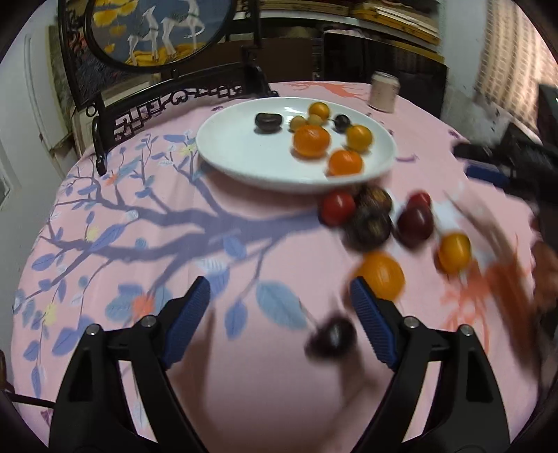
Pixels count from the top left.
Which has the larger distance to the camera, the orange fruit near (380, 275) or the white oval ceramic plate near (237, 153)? The white oval ceramic plate.
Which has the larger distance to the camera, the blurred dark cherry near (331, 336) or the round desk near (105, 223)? The round desk.
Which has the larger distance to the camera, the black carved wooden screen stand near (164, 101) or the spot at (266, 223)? The black carved wooden screen stand near (164, 101).
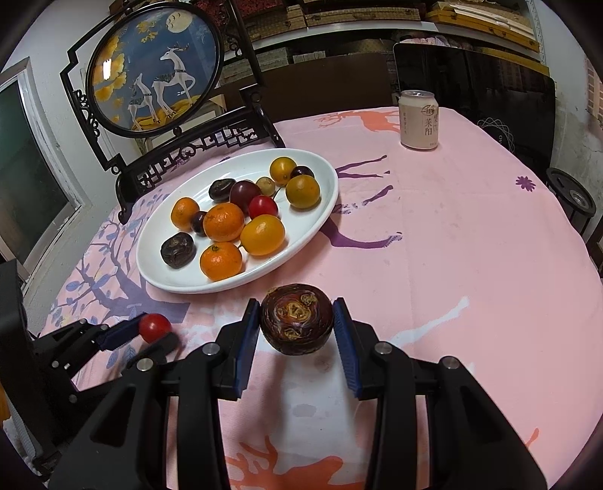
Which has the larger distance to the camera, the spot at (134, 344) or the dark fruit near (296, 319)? The spot at (134, 344).
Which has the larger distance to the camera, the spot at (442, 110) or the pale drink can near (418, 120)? The spot at (442, 110).
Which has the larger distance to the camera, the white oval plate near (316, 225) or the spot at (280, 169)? The spot at (280, 169).
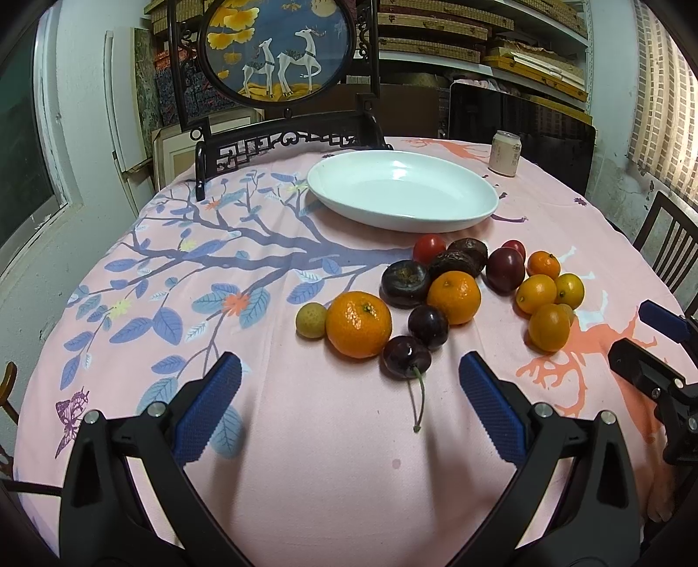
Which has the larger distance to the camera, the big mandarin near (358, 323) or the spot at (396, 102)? The spot at (396, 102).
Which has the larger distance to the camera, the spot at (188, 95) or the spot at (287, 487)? The spot at (188, 95).
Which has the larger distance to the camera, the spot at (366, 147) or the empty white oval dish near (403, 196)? The spot at (366, 147).
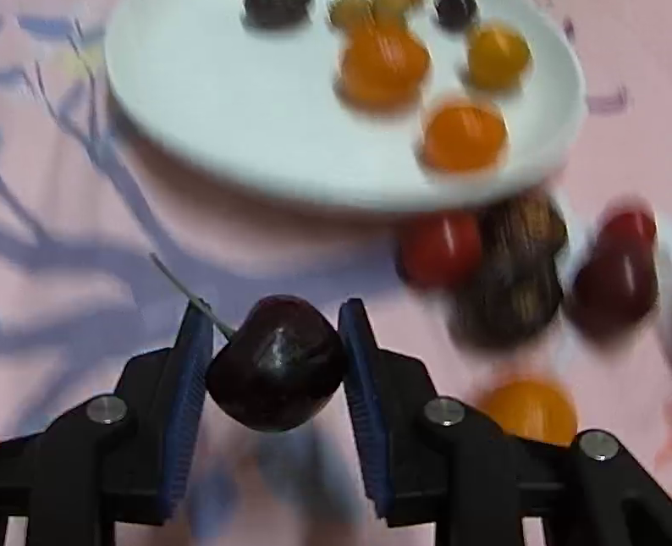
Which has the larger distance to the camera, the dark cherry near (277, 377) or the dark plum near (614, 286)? The dark plum.
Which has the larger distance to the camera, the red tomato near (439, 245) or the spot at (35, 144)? The spot at (35, 144).
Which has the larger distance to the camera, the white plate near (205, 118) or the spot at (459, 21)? The spot at (459, 21).
